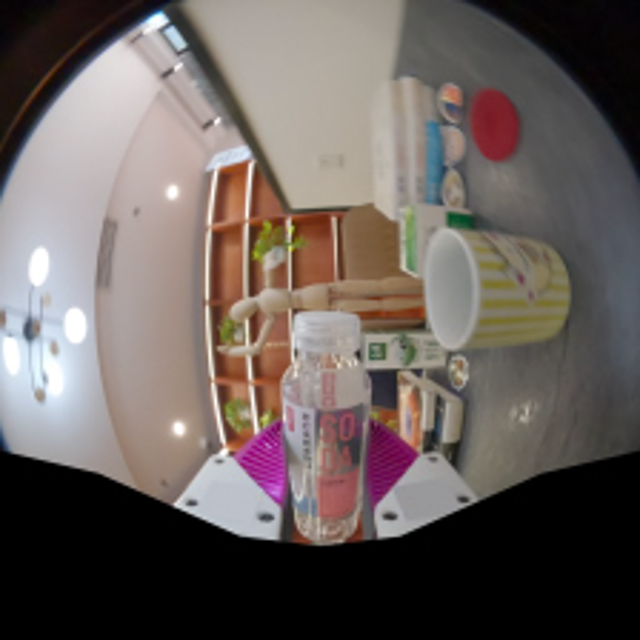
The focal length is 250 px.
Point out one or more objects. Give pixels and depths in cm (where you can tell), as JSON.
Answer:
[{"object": "cup", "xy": [498, 287], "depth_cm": 10.1}, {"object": "red round lid", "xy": [498, 121]}, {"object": "white container", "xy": [418, 150], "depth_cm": 26.4}, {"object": "bottle", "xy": [327, 424]}, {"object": "grey table", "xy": [572, 401]}]

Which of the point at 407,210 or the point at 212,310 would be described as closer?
the point at 407,210

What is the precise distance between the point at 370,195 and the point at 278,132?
59.0 centimetres

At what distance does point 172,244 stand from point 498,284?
2398 millimetres

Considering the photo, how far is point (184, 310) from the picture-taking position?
2.120m

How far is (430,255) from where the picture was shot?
0.534 ft

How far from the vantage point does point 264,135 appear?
59.4 centimetres

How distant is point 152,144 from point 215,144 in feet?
3.293

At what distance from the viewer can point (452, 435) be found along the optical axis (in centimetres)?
26.7

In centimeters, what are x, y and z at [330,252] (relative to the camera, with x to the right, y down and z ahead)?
(7.9, -61.8, 229.2)

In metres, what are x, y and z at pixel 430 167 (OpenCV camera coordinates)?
(0.151, -0.211, 0.275)

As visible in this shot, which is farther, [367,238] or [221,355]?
[221,355]

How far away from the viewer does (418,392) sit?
0.345 meters

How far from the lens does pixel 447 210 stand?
9.25 inches

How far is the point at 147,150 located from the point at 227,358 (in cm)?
223.8

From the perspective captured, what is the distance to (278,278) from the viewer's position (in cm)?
233.8

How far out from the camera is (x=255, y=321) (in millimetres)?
2406

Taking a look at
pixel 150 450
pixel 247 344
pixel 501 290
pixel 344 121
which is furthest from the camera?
pixel 247 344
